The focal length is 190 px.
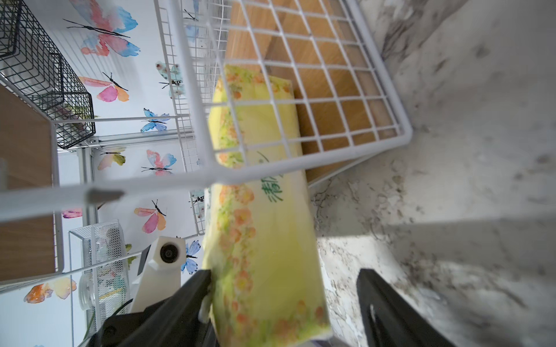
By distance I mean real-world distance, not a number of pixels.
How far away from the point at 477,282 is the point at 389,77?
0.08 metres

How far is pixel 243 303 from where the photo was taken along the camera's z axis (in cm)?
7.6

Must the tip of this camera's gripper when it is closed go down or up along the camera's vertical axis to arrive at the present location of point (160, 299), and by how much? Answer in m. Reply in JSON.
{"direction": "down", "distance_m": 0.060}

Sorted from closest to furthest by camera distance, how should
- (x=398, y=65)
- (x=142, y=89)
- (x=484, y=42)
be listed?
(x=484, y=42) < (x=398, y=65) < (x=142, y=89)

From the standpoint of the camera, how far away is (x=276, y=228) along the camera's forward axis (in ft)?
0.28

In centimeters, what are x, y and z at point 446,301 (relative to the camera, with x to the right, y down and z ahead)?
(7.0, 5.0, 8.1)

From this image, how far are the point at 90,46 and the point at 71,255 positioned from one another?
0.59 meters

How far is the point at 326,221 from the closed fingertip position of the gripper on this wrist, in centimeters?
6.1

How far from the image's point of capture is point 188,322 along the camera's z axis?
80mm

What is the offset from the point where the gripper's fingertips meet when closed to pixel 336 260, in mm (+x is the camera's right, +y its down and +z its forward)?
(41, 9, 46)

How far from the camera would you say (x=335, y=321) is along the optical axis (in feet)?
0.51

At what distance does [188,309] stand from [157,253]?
0.15m

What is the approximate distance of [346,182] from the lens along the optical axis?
11.9 centimetres

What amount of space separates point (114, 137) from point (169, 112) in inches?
9.04

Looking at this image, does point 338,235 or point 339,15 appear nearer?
point 339,15

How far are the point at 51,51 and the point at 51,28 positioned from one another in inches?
2.65

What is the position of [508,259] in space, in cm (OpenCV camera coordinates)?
(7.4, 2.6, 6.2)

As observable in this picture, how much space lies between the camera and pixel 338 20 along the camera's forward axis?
9.0 cm

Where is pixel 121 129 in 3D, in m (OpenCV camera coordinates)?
(-0.576, -0.146, 0.707)

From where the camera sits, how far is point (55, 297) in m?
0.58

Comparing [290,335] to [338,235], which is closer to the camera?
[290,335]

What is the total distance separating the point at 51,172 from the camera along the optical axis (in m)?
0.25

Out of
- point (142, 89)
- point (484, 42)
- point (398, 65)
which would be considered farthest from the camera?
point (142, 89)

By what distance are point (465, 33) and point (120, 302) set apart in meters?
0.75

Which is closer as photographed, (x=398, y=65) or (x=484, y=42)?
(x=484, y=42)

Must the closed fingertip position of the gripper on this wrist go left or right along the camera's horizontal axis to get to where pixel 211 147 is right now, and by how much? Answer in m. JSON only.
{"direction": "left", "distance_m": 0.017}

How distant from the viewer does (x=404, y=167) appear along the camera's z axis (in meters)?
0.09
